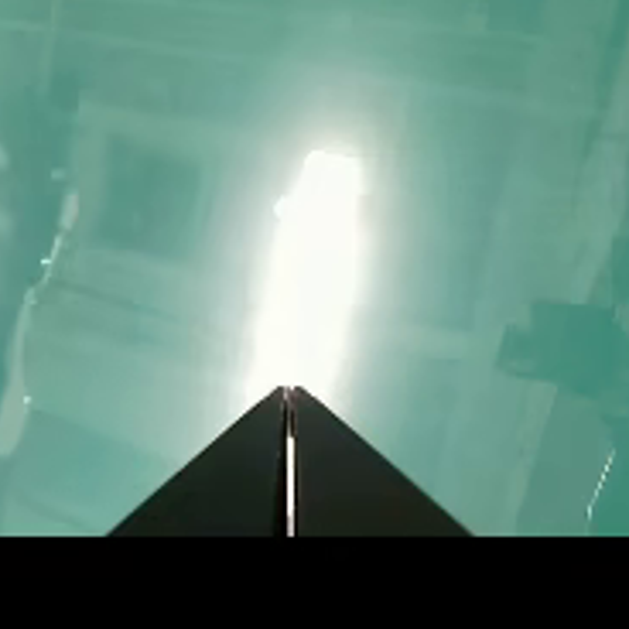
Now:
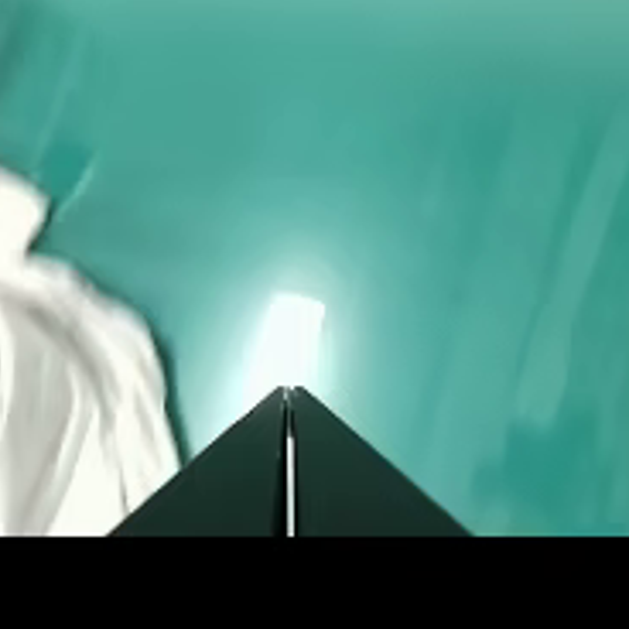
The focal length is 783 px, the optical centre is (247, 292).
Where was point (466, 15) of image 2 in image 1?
out of view
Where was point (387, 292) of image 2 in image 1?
[383, 105]
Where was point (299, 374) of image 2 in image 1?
[284, 217]
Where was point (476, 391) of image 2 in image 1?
[498, 216]
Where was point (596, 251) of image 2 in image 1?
out of view
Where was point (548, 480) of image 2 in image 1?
[591, 315]
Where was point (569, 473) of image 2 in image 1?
[617, 305]
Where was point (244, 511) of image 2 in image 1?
on the gripper
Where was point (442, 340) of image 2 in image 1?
[453, 157]
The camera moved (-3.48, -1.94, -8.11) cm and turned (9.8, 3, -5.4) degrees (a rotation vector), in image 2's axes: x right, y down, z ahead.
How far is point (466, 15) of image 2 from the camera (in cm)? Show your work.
In image 1: out of view, so can't triangulate
Depth by eye ≈ 50.3 cm
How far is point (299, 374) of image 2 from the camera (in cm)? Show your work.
In image 1: (284, 217)
Lens distortion: small
Without the rotation = (284, 217) rotated by (-9.8, -3, 5.4) degrees = (243, 353)
Disparity in x = 243 − 299 = -56 px
Pixels from centre = 243 − 247 = -4 px
Depth = (focal length × move right − pixels from centre × move ahead) ÷ disparity = (783 × (-3.48) − (-4) × (-8.11)) ÷ (-56) = (-2724.84 − 32.44) ÷ (-56) = -2757.28 ÷ (-56) = 49.2 cm
